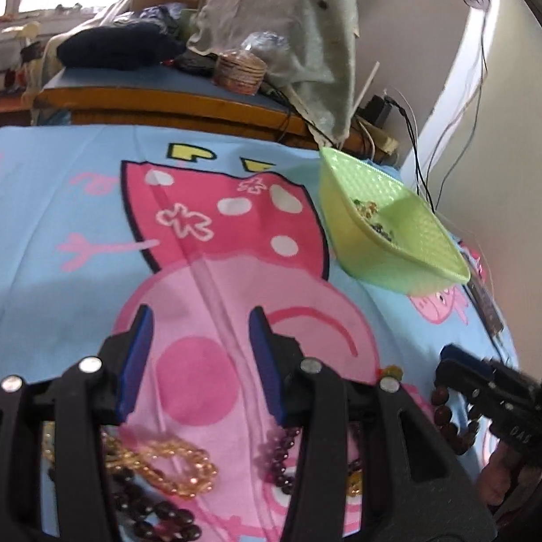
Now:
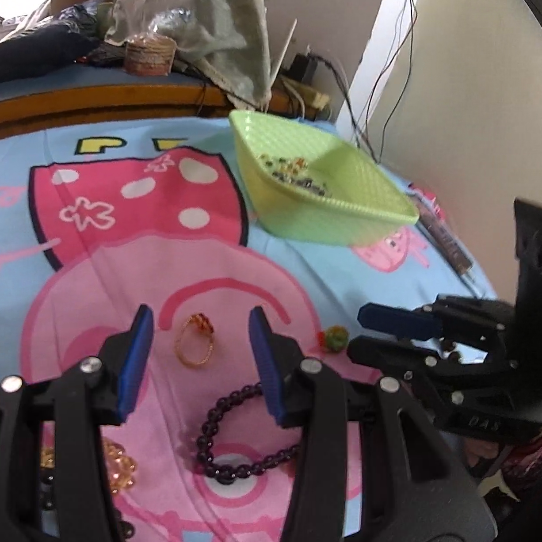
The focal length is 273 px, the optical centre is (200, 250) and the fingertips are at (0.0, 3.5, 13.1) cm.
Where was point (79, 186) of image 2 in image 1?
[175, 192]
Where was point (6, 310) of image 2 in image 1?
[96, 303]
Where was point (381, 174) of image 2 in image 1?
[440, 229]
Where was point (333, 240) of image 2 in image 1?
[397, 287]
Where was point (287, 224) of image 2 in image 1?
[364, 267]
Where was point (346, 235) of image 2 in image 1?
[409, 285]
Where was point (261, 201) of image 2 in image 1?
[342, 239]
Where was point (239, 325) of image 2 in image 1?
[317, 351]
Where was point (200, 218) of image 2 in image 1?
[291, 247]
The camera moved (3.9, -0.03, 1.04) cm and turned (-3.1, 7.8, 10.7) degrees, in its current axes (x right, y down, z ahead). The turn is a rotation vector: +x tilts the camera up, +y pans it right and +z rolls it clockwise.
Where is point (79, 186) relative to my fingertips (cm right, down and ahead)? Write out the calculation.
In image 1: (175, 192)
Lens distortion: too large to triangulate
Depth by eye ≈ 20.5 cm
Right of the camera ≈ -10.0 cm
Down from the camera ≈ -5.2 cm
From the fingertips = (right, down, depth) − fingertips = (-10.0, -5.2, 20.5) − (0.0, 3.5, 13.1) = (-10.0, -8.7, 7.4) cm
If I closed now, would that point be between the fingertips? no
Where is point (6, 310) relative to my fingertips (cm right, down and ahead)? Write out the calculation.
In image 1: (96, 303)
Lens distortion: too large to triangulate
Depth by eye ≈ 12.1 cm
Right of the camera ≈ -10.8 cm
Down from the camera ≈ 3.3 cm
From the fingertips = (right, down, depth) − fingertips = (-10.8, 3.3, 12.1) − (0.0, 3.5, 13.1) = (-10.8, -0.2, -1.0) cm
If I closed now, would that point be between the fingertips? no
